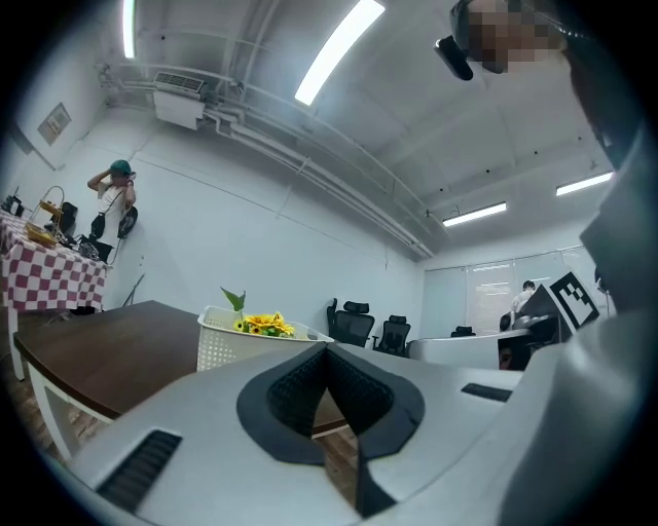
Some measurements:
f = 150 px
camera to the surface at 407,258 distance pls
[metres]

3.686 metres.

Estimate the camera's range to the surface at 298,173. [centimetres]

201.5 centimetres.

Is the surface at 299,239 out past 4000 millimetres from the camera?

No.

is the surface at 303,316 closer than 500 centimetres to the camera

Yes.

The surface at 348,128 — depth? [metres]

2.059 metres.

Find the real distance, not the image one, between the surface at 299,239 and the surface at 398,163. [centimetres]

231.8 centimetres.

